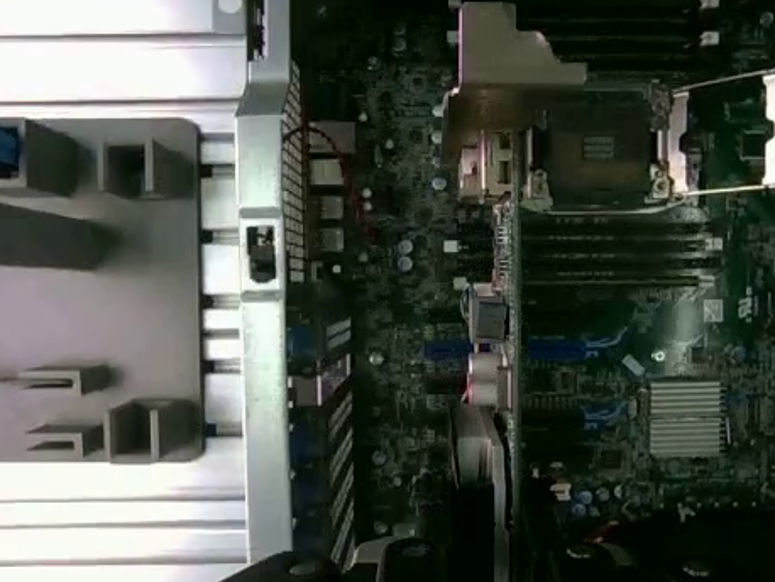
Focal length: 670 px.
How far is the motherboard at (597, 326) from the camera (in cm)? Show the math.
Real size ≈ 25.0 cm
Endpoints: (589, 88), (605, 519)
Apparent size = √((605 − 589)² + (519 − 88)²) = 431 px
Distance = focal length × real size ÷ apparent size = 670 × 25.0 ÷ 431 = 38.9 cm
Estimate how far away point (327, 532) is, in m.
0.287
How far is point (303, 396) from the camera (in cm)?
28.0
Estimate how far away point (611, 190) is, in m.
0.382
